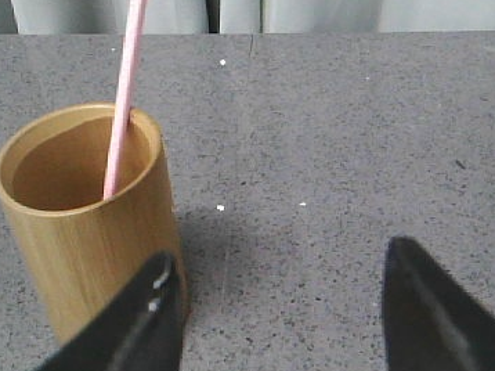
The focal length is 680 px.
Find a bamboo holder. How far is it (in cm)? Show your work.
Pixel: (82, 242)
Edges: (18, 244), (169, 181)
Size in the image = √((169 − 18)² + (244 − 181)²) = 164 px
Actual size ≈ 7.4 cm
Distance from the camera = focal length × actual size ÷ size in the image = 680 × 7.4 ÷ 164 = 30.7 cm
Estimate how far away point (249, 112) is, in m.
0.566
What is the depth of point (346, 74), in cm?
60.6
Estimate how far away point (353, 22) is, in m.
0.691
